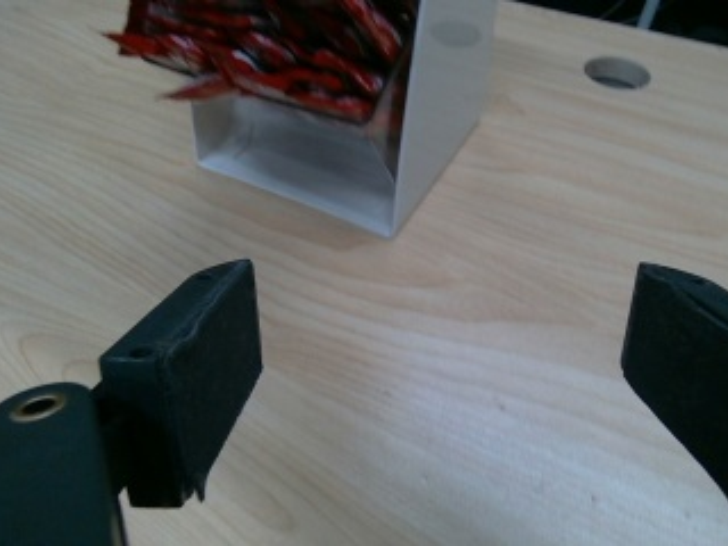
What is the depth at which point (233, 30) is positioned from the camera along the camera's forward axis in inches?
7.96

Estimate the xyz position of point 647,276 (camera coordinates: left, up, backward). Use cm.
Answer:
(-5.4, -0.1, -9.0)

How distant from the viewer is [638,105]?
0.336 m

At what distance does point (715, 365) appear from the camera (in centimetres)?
7.4

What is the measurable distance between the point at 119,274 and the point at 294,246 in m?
0.089

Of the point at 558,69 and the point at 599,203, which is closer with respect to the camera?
the point at 599,203

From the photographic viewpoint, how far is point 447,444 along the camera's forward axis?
0.194m

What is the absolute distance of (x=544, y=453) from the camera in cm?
18.9

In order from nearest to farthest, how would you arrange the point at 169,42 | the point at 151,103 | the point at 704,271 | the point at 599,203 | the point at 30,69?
the point at 169,42
the point at 704,271
the point at 599,203
the point at 151,103
the point at 30,69

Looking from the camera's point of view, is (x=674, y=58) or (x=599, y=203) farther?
(x=674, y=58)

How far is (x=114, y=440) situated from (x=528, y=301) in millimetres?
202

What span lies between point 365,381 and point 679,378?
144 mm

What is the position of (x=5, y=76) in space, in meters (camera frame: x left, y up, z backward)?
(0.268, 0.148, -0.388)

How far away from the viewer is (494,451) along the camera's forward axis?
191 millimetres

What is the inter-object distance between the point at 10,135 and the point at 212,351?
34.6 cm

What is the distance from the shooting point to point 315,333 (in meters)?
0.230

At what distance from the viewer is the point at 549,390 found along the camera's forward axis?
0.205 m

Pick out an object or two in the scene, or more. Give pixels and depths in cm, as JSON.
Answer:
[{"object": "red sachets", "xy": [283, 53], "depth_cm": 20.1}]
